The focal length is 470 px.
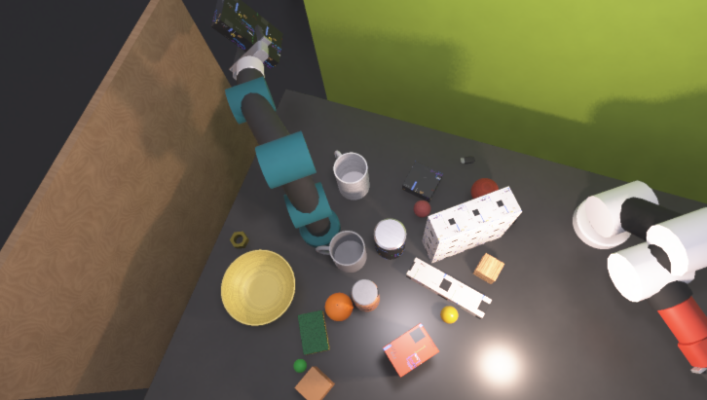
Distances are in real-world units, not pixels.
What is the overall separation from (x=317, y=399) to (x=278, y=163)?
1.755 feet

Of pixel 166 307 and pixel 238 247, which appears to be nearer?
pixel 238 247

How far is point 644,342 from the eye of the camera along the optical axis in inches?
40.76

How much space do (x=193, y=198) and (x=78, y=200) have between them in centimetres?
46.1

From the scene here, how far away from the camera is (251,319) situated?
1089 mm

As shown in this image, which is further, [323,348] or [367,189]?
[367,189]

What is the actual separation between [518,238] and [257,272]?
0.64m

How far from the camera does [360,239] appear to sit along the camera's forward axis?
1.09 m

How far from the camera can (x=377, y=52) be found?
1395mm

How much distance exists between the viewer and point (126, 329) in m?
1.31

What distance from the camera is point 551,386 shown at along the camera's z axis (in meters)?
1.02

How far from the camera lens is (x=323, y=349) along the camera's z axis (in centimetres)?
105.8

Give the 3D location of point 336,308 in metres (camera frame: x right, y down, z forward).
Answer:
(-0.039, 0.245, 1.053)

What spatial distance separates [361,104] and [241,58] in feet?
2.44

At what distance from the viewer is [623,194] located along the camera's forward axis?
992mm

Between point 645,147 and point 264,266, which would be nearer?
point 264,266

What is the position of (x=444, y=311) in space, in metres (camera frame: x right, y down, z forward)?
(0.206, 0.254, 1.056)
